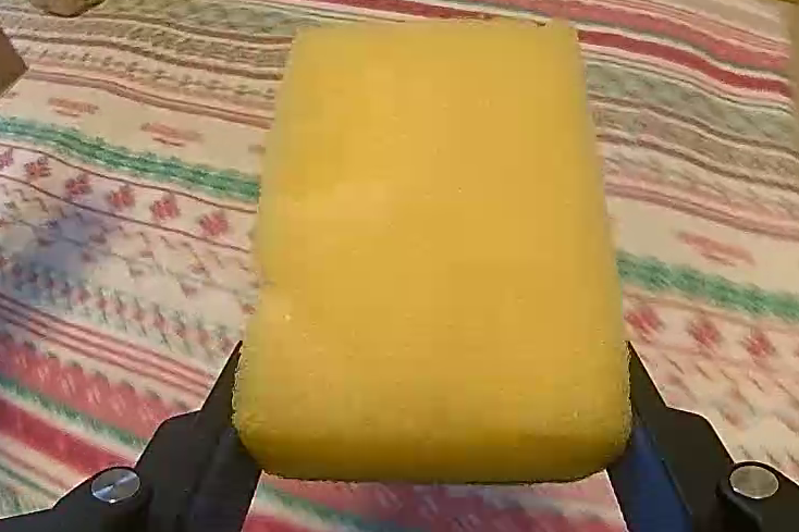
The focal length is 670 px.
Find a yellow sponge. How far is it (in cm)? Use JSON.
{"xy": [440, 319], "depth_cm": 9.8}
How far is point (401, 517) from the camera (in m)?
0.214
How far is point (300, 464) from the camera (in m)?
0.092
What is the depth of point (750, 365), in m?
0.257
